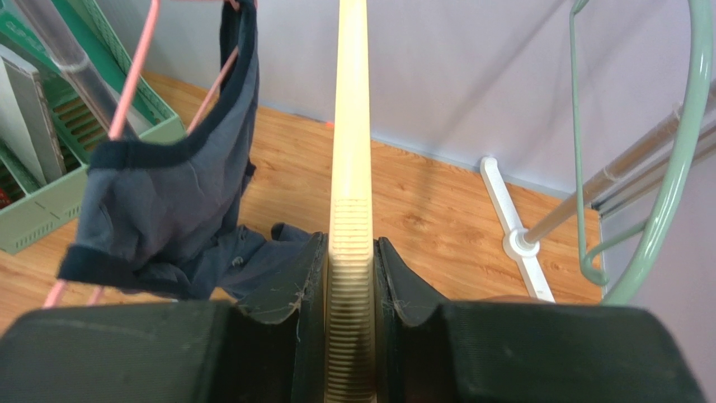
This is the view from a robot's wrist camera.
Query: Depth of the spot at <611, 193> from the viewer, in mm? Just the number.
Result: 715
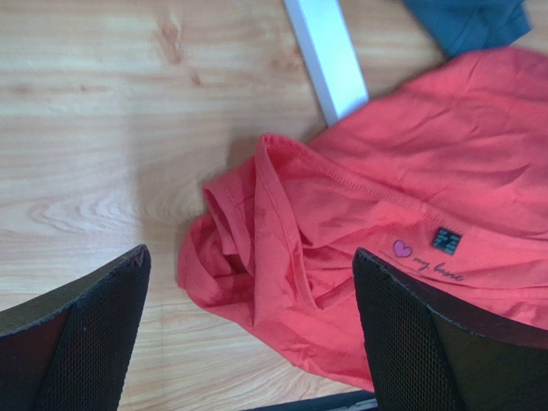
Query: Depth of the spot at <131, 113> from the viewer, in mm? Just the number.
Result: 256
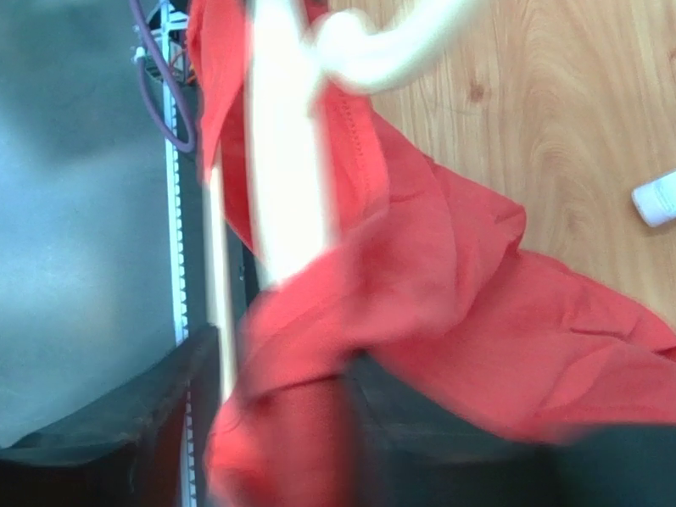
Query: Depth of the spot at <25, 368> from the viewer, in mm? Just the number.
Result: 478
